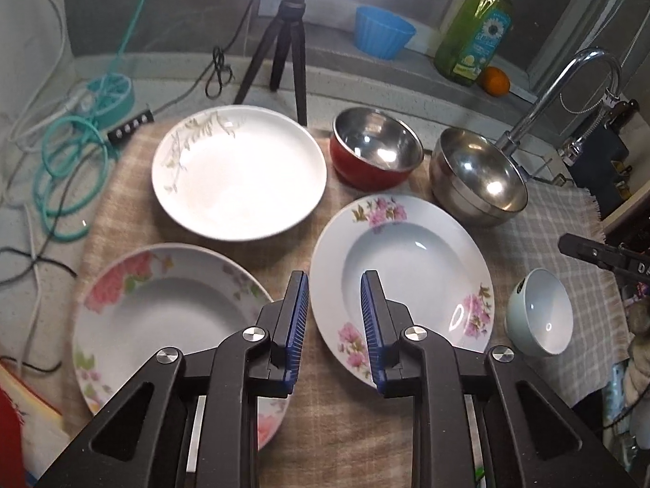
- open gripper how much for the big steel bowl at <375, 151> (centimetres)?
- approximately 10 centimetres
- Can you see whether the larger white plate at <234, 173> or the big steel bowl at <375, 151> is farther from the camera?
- the big steel bowl
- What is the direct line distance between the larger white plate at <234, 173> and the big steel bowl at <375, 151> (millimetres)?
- approximately 175 millimetres
